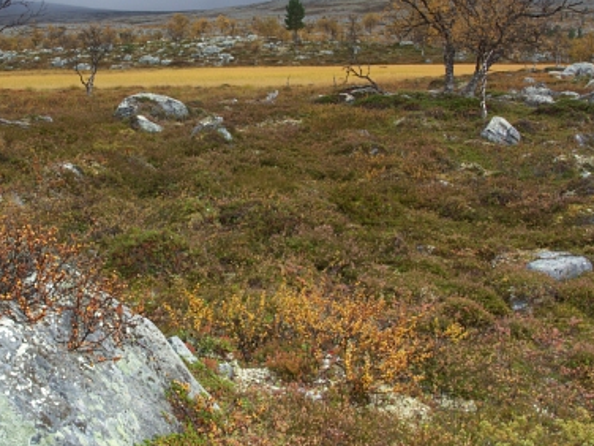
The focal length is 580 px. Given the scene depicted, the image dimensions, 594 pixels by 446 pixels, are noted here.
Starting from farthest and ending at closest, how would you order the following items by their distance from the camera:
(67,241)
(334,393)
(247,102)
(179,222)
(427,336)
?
(247,102) → (179,222) → (67,241) → (427,336) → (334,393)

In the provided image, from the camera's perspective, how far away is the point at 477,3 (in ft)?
144

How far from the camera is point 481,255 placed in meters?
17.2

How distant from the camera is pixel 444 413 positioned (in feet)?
30.4

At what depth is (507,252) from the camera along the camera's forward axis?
17.4 metres

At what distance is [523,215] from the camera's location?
20.3m

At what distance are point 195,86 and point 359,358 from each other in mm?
52208

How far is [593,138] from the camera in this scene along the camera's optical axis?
30.2 m

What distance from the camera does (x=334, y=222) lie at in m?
18.2

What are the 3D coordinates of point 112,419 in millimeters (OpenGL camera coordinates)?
(-1946, -2064, -6053)

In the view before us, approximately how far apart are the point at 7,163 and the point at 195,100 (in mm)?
25511

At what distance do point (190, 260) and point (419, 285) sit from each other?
5.38 meters

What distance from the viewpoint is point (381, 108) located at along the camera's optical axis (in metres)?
38.2

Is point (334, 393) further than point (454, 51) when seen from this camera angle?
No

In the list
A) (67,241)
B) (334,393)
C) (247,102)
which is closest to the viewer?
(334,393)

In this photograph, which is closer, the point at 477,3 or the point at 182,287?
the point at 182,287

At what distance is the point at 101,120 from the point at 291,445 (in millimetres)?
28619

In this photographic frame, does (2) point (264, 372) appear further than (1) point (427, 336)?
No

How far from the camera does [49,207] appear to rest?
17071 millimetres

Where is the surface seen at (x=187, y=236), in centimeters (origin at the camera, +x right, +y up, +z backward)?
(-311, -37, -1614)

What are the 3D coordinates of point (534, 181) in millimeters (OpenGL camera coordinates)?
(8454, 1685, -24016)

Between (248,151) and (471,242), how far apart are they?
1139 centimetres

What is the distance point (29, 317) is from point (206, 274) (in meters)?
7.82
